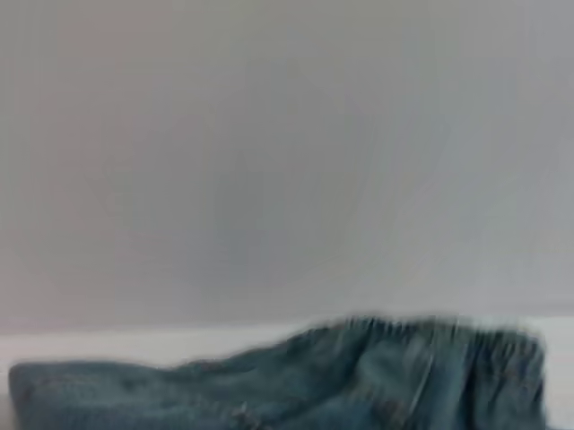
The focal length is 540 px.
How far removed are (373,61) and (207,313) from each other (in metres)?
0.238

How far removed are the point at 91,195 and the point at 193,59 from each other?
0.115m

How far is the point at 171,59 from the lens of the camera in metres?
0.357

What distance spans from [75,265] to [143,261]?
0.047 m

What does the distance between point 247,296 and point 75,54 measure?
227mm

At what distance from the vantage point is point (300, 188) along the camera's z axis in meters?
0.430

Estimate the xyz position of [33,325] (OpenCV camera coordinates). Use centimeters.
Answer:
(-17.8, 7.8, 39.8)

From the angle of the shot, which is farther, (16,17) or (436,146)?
(436,146)

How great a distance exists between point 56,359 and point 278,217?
19.0 cm

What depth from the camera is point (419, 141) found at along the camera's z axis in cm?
45.1

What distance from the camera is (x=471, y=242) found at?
52.4 cm

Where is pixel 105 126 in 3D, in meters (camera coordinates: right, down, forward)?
(-0.115, -0.060, 0.359)

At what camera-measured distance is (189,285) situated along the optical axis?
16.97 inches

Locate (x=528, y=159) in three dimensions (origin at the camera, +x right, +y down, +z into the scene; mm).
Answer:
(226, -54, 503)

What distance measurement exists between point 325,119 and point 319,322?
0.187 metres

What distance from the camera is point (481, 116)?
462mm

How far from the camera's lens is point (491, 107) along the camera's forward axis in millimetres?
461

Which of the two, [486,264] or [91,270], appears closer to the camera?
[91,270]

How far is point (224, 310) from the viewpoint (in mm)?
453

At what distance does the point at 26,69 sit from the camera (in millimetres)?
329
